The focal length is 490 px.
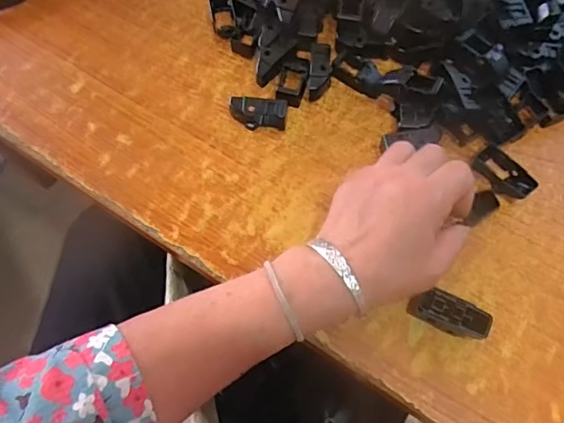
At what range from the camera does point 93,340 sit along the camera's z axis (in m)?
0.283

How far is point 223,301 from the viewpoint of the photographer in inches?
11.75

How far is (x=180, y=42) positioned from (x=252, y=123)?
0.397 ft

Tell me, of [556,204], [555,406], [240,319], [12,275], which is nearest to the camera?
[240,319]

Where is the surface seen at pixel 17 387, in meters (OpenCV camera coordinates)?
(-0.140, 0.093, 0.260)

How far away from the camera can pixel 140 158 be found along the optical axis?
1.353 ft

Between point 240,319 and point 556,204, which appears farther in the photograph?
point 556,204

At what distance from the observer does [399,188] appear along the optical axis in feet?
1.035

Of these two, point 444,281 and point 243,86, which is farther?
point 243,86

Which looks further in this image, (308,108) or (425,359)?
(308,108)

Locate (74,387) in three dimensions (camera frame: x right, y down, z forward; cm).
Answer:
(-11.0, 9.3, 26.0)

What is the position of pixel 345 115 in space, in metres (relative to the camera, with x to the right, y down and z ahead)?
(0.056, -0.085, 0.428)

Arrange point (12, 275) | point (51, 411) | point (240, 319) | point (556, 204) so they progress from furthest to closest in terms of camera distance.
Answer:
point (12, 275), point (556, 204), point (240, 319), point (51, 411)

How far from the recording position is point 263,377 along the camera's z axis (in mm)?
592

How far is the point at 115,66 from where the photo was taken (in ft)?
1.492

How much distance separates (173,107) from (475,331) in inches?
12.03

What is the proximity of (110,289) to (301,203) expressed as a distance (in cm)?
21.2

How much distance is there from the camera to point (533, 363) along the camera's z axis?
0.338 m

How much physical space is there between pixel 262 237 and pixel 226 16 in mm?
229

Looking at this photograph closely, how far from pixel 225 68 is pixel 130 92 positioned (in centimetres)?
8.9

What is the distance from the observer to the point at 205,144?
41.7cm

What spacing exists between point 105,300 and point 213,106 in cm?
20.9

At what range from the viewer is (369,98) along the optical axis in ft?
1.431
